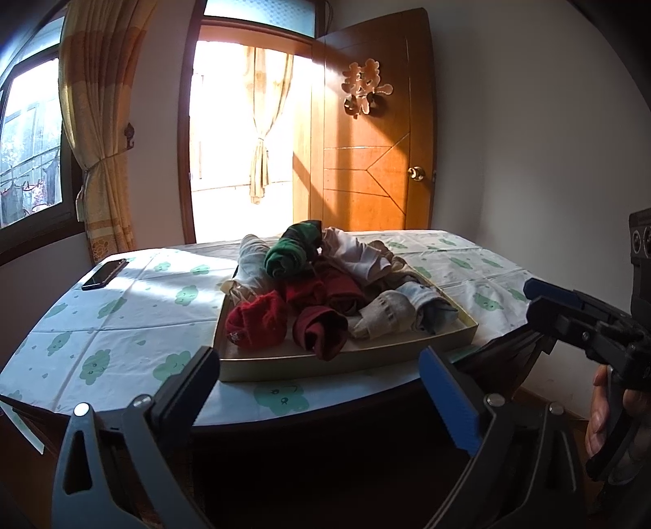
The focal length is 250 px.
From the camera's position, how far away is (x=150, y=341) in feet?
0.871

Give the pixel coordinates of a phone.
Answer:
[105,274]

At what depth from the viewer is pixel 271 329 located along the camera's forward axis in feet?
0.871

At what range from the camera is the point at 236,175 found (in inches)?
104.75

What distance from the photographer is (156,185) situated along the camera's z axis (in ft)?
3.004

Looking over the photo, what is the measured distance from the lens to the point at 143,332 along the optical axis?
27.9cm

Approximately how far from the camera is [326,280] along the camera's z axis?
354 millimetres

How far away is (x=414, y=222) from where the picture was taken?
1.075 metres

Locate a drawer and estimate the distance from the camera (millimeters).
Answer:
[350, 360], 237 millimeters

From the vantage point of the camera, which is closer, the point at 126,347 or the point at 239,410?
the point at 239,410

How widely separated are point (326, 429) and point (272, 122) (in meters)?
3.188

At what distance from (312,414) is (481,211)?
109.7 centimetres

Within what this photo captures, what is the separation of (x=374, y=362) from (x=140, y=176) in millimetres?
1187

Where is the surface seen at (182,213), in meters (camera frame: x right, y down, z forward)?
(-0.664, -0.323, 1.061)

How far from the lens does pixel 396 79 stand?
84.7cm

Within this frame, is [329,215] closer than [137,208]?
No

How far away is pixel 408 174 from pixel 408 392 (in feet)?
3.367

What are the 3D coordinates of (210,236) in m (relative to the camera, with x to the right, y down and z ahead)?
(-1.265, -0.501, 2.699)

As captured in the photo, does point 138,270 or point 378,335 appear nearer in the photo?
point 378,335
